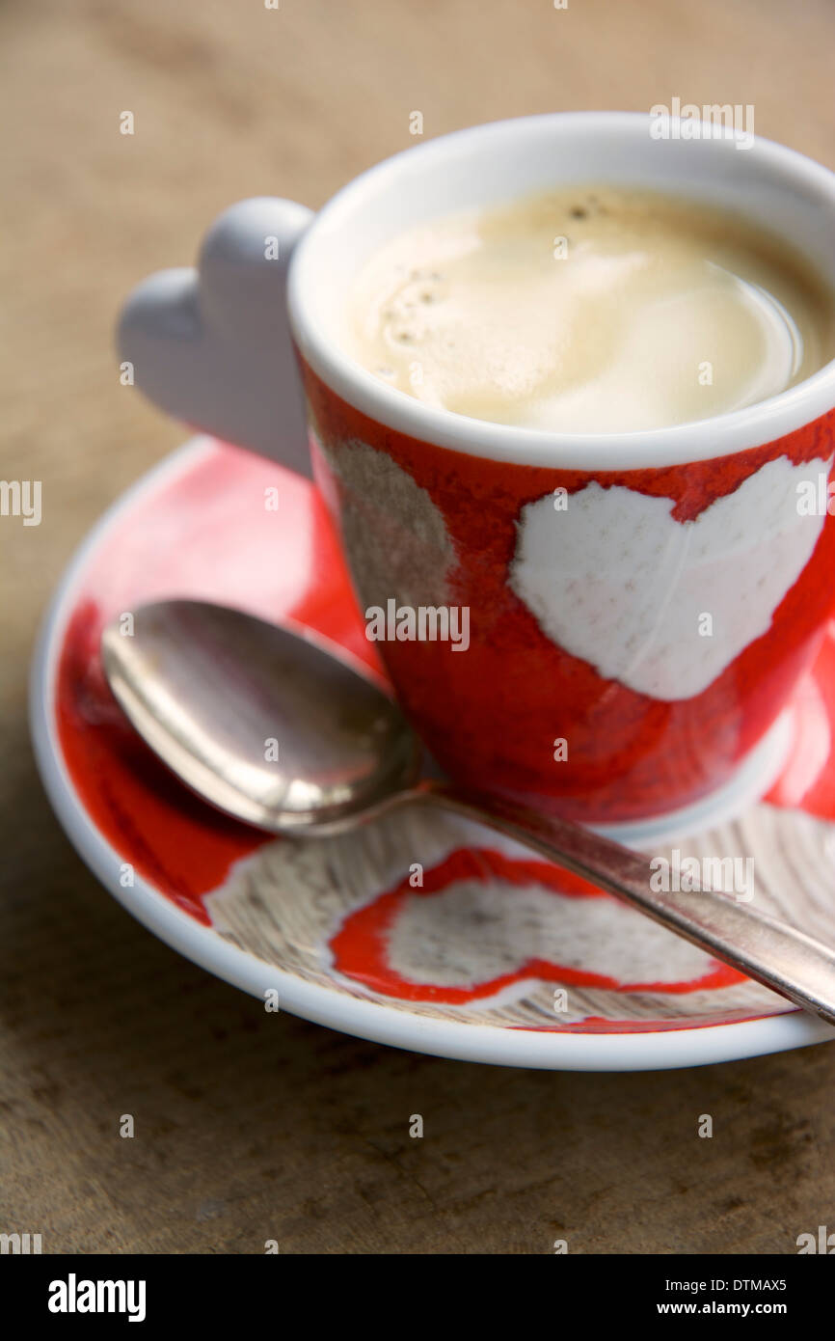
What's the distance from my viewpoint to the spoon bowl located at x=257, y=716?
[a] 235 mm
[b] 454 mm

a

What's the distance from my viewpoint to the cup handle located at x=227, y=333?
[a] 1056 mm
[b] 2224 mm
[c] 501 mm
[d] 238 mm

d

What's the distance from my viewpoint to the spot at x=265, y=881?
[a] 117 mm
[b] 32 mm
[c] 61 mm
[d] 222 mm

d

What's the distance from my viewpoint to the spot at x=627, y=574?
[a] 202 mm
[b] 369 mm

a

